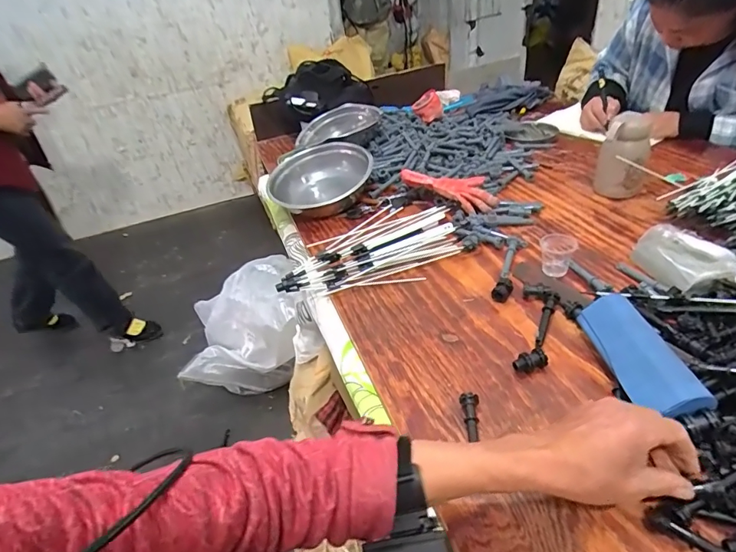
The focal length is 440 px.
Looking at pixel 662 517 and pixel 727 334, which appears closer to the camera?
pixel 662 517

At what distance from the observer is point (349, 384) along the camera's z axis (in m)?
0.581

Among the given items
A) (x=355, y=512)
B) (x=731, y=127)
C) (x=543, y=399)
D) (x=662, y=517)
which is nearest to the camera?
(x=355, y=512)

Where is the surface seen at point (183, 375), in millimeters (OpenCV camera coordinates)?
(-617, 332, 1477)

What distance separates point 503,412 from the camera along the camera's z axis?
0.495m

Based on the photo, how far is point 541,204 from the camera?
862 millimetres

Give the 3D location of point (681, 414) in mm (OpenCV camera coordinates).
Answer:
(294, 130, 415)

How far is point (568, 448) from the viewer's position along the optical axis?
1.132 feet

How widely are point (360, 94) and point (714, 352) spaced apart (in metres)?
1.124

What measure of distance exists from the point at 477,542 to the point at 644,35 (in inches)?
51.12

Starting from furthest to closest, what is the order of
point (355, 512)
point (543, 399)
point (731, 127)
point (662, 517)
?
point (731, 127) > point (543, 399) > point (662, 517) > point (355, 512)

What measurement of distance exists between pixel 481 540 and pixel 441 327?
0.277 metres

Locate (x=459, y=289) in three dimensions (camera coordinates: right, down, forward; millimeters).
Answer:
(142, 21, 683)

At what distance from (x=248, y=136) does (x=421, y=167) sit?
169.6cm

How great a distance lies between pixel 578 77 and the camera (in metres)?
2.384

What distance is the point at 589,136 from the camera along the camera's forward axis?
1.155 metres

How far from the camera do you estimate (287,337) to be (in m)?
1.380

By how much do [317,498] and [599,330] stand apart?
0.376 m

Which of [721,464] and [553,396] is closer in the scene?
[721,464]

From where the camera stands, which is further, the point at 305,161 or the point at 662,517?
the point at 305,161

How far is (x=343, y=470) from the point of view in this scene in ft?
1.149

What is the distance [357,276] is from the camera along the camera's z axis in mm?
714

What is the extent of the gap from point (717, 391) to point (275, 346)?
1154mm
